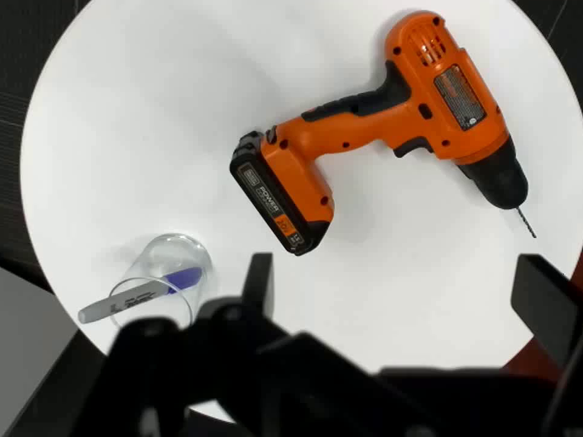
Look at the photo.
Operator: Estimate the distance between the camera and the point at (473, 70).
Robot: ~34.7 cm
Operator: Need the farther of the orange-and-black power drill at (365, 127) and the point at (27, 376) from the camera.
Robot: The point at (27, 376)
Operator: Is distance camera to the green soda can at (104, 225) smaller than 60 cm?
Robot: Not in this picture
